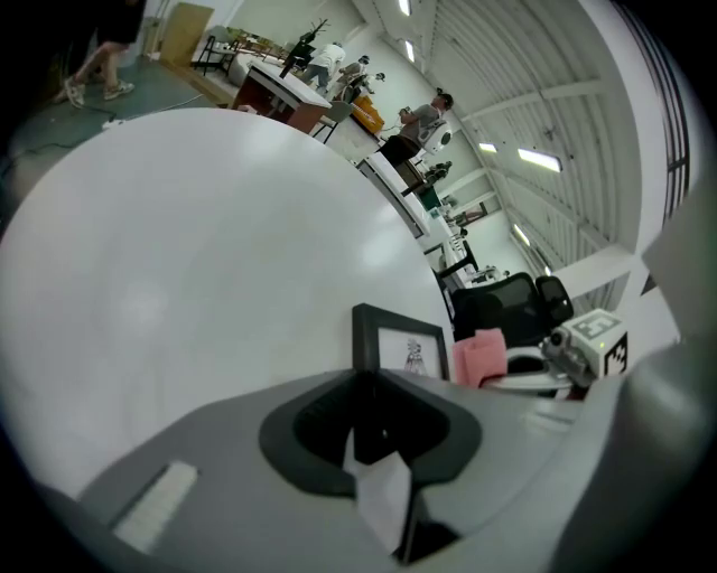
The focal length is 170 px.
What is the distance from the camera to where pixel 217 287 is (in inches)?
3.05

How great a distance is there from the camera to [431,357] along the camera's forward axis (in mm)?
191

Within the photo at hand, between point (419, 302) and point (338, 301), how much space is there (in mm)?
145

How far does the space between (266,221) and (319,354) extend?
105mm

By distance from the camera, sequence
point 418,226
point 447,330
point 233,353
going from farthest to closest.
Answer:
point 418,226, point 447,330, point 233,353

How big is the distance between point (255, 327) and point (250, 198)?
0.097m

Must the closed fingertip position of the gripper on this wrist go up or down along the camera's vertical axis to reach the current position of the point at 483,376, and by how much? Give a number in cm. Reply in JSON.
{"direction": "down", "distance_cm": 4.3}

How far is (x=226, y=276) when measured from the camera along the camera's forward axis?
0.083 meters

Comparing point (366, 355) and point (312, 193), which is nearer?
point (366, 355)

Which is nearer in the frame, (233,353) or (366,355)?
(233,353)

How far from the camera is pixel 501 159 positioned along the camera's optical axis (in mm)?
3196

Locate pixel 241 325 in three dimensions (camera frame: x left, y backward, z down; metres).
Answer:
(0.069, -0.081, 0.021)

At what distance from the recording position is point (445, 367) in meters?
0.203

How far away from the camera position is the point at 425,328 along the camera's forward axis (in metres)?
0.196

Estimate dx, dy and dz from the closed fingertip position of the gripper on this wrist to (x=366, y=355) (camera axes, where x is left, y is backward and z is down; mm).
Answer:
(6, -9, -3)

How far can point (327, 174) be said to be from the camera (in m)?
0.190

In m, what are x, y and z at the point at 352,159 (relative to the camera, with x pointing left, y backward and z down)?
(0.235, -2.772, -2.443)

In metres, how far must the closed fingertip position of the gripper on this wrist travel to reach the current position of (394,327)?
0.054

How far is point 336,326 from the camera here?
12.6 cm

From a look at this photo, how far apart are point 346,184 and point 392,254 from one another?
0.390 feet

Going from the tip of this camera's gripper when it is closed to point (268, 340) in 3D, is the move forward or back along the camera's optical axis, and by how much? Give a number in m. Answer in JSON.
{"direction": "back", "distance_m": 0.021}

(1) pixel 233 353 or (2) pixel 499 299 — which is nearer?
(1) pixel 233 353

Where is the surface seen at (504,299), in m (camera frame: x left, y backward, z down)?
(-0.937, -0.940, 0.083)

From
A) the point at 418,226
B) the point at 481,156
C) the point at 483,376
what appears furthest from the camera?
the point at 481,156

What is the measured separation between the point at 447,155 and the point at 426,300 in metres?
6.590

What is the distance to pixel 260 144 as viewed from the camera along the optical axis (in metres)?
0.126

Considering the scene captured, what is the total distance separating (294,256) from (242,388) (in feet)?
0.304
